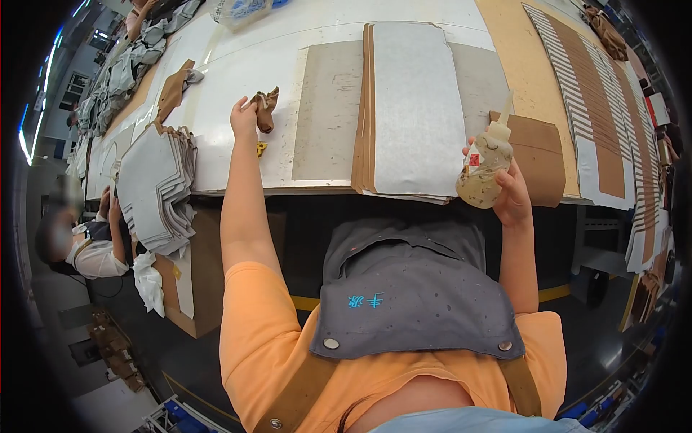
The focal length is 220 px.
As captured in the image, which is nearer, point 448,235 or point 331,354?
point 331,354

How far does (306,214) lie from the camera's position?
1741mm

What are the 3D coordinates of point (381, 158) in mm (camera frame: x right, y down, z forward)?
(54, -91, 393)

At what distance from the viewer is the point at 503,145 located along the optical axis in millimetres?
218

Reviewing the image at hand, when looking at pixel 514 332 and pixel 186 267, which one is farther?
pixel 186 267

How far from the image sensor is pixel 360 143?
405 mm

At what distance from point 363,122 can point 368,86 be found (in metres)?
0.083

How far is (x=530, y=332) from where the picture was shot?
18.2cm

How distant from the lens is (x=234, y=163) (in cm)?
34.6

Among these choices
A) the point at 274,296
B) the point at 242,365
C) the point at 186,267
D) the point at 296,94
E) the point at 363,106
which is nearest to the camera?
the point at 242,365

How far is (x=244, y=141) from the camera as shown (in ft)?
1.177

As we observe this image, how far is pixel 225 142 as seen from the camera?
1.597 ft

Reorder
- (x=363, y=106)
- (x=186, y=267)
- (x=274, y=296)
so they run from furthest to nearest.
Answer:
(x=186, y=267)
(x=363, y=106)
(x=274, y=296)

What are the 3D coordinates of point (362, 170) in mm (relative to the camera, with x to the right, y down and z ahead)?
(20, -69, 397)

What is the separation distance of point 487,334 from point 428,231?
309 millimetres

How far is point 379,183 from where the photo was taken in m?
0.393

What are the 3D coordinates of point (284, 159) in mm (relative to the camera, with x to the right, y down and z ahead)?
(-144, -107, 452)

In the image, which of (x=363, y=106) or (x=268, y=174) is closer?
(x=363, y=106)

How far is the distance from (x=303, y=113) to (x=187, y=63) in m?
0.585

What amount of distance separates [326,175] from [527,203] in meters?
0.359

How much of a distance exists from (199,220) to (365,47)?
24.74 inches

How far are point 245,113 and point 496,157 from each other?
0.433 metres

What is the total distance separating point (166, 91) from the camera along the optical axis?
0.481 meters
